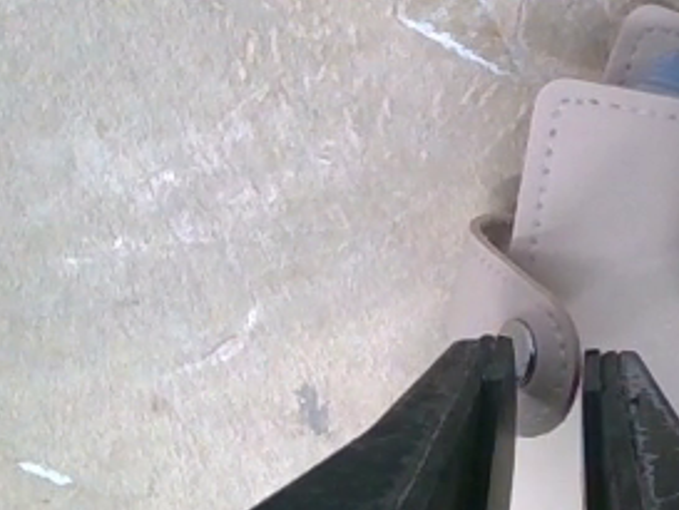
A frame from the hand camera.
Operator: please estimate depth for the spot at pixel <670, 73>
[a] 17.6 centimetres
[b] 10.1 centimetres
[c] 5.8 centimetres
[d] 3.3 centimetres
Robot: a
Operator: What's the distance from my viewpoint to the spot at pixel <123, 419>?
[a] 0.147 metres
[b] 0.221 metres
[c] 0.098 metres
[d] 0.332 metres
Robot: b
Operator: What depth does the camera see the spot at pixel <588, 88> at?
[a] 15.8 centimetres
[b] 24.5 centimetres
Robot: a
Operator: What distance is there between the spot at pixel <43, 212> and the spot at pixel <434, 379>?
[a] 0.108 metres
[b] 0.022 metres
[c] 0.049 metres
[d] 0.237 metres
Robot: a
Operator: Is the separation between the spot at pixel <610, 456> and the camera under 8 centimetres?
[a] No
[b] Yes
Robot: a
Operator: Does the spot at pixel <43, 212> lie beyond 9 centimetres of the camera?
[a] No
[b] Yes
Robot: b
